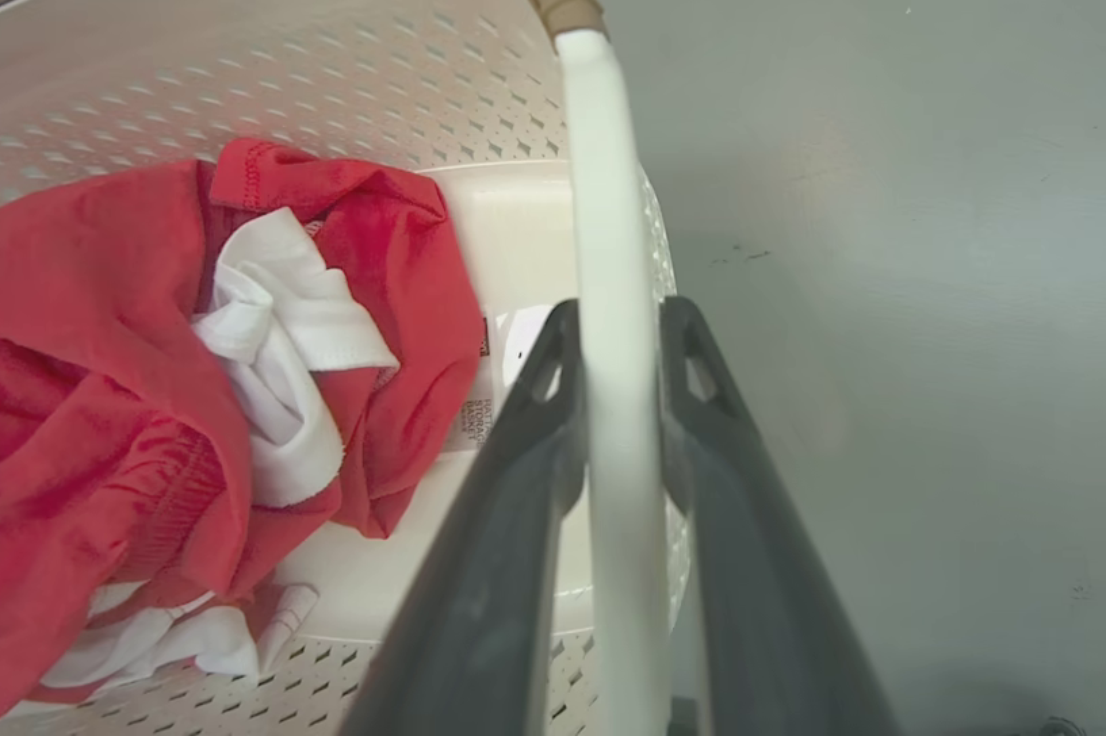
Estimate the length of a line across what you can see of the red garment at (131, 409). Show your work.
Actual span ≈ 13.4 cm
Edge pixels: (30, 196), (221, 598)
Span in the image = √((221 − 30)² + (598 − 196)²) = 445 px
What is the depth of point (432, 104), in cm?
22.6
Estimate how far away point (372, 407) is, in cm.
23.0
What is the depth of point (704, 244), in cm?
40.1
